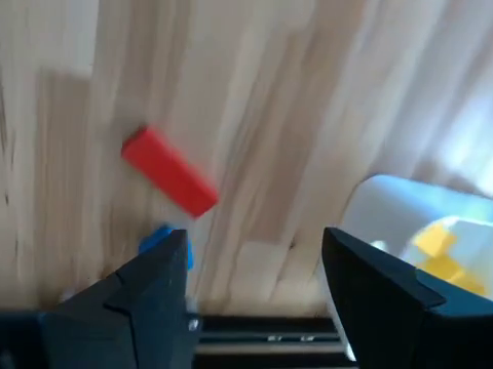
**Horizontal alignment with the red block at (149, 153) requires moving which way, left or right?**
left

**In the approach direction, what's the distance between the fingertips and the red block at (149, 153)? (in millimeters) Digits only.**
124

